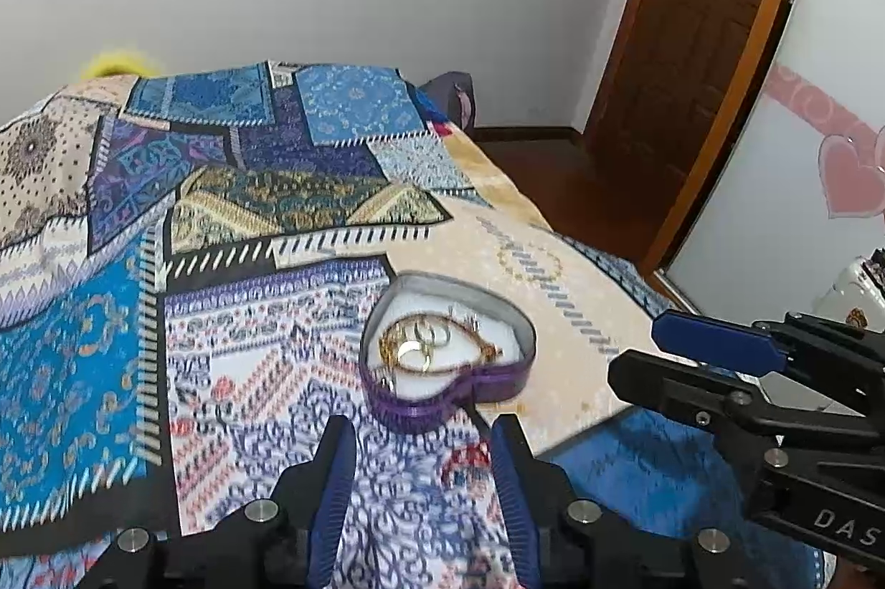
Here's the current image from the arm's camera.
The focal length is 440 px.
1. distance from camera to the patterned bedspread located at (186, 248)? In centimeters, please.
~29.2 cm
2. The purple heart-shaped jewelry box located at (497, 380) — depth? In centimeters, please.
~23.4 cm
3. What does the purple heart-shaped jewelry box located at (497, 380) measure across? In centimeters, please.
~9.5 cm
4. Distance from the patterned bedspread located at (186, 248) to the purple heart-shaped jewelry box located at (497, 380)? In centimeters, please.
~24.0 cm
